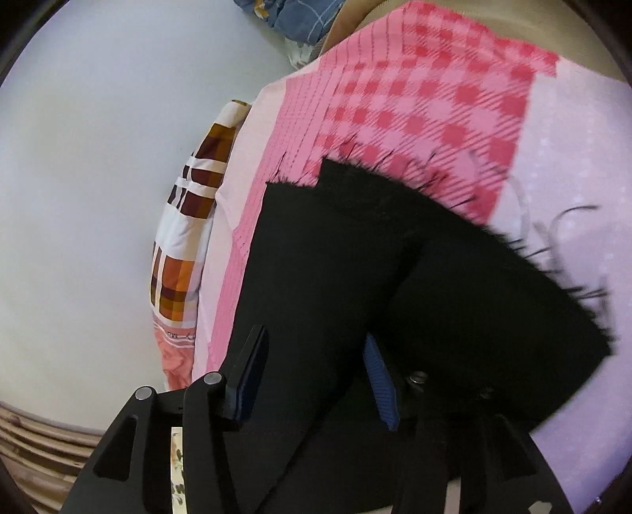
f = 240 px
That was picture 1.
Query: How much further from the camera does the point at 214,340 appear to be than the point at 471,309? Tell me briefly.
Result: Approximately 14.3 inches.
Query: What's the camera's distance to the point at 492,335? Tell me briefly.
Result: Its depth is about 3.0 inches.
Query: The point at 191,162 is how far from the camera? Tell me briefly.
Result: 18.6 inches, roughly.
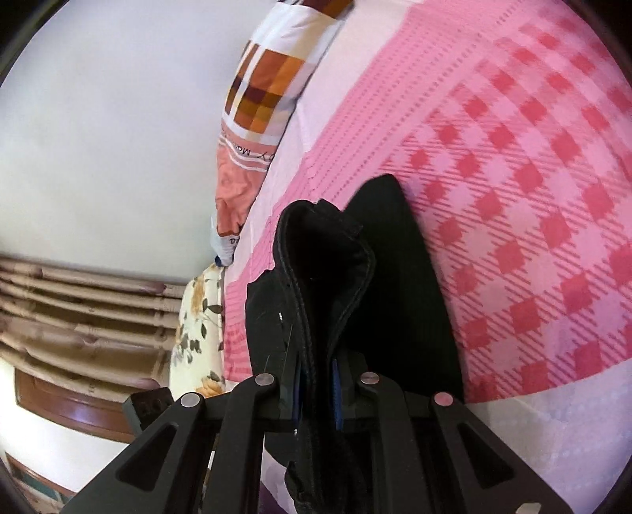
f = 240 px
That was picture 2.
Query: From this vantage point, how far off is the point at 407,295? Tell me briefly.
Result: Somewhere near 5.6 inches.
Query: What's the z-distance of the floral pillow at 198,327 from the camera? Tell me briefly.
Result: Depth: 32.4 inches.
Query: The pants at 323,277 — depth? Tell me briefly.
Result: Its depth is about 5.0 inches.
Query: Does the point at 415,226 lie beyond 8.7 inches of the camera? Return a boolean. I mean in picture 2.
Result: False
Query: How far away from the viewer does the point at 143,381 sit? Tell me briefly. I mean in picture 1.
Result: The camera is 28.5 inches from the point at 143,381.
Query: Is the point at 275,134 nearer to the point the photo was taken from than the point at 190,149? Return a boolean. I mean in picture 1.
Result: True
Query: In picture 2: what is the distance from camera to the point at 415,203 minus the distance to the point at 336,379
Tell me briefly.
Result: 2.8 inches farther.
